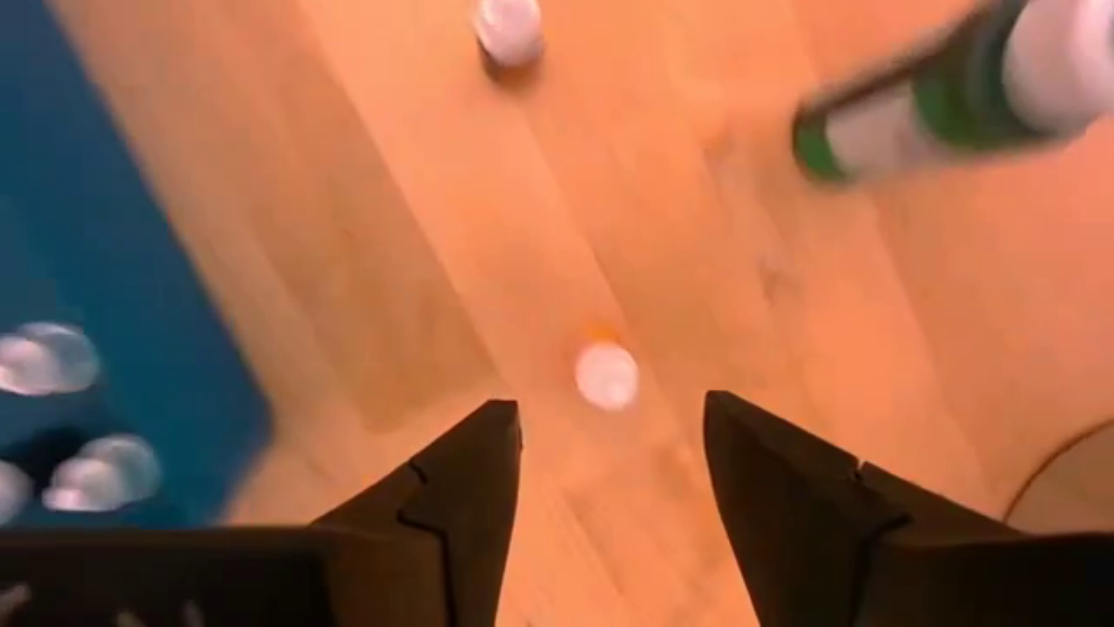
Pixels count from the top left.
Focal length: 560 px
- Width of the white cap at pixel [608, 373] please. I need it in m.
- Looks like 0.017 m.
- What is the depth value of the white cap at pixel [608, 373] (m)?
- Close to 0.148 m.
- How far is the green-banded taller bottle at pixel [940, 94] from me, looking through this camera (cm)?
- The depth is 12.3 cm.
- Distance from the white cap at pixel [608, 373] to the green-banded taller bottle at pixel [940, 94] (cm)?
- 9.9 cm
